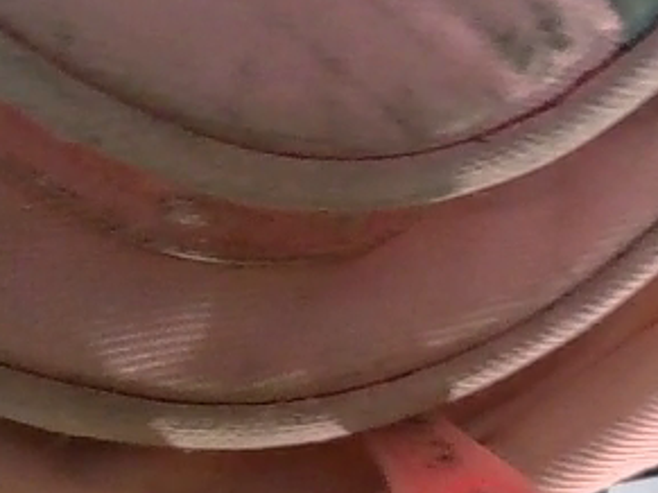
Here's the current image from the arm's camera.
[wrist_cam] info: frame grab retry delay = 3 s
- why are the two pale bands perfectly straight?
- they're not, they're curved
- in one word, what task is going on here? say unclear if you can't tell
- unclear
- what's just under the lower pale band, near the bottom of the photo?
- a bright red piece with a dark smudge is just under the lower pale band.
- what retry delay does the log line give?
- 3 s
- I want to know how far point (371, 274) is from the spot at (177, 120).
- I'd say 3 cm.
- What is the direct line distance between point (39, 324) and point (301, 419)?
- I'd say 3 cm.
- Could you tell me how far apart point (245, 143) and point (500, 16) really are?
- 3 cm
